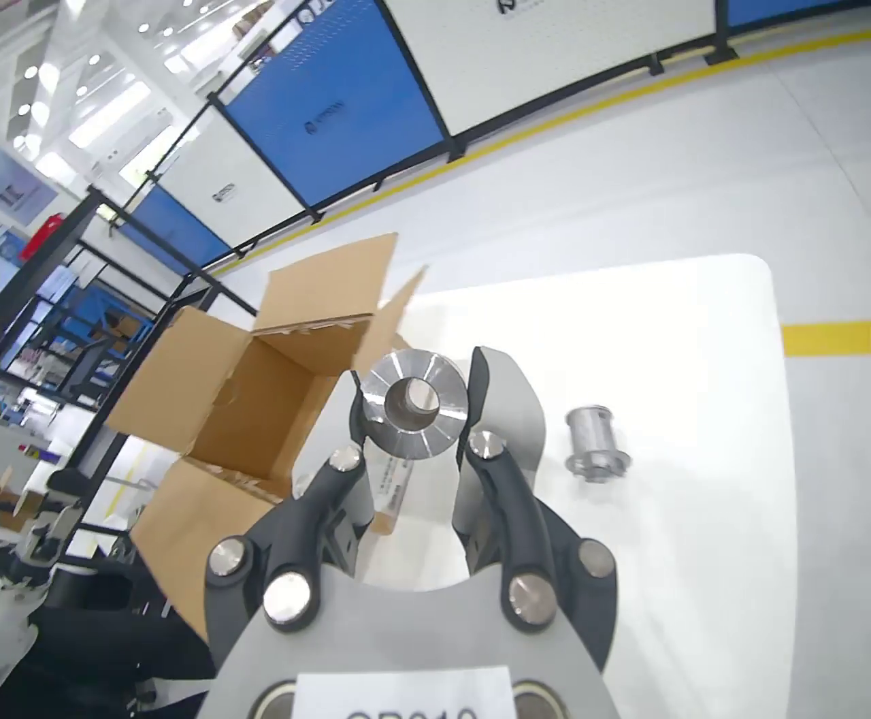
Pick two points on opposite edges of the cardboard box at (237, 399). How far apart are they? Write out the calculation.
Physical size ≈ 46.6 cm
Endpoints: (140, 551), (335, 249)
Size in pixels = sqrt((335 - 140)^2 + (551 - 249)^2) = 359 px
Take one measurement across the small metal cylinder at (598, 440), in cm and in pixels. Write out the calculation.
Physical size ≈ 7.5 cm
Endpoints: (598, 406), (598, 482)
Size in pixels = 482 - 406 = 76 px
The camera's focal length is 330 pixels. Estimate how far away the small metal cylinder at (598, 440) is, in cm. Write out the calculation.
Distance from the camera = focal length * physical size / size in pixels = 330 * 7.5 / 76 = 32.6 cm
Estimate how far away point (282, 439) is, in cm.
60.3
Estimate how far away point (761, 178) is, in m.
1.046
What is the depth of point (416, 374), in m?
0.111
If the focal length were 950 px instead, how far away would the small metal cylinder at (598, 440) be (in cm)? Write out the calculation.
Distance from the camera = focal length * physical size / size in pixels = 950 * 7.5 / 76 = 93.8 cm
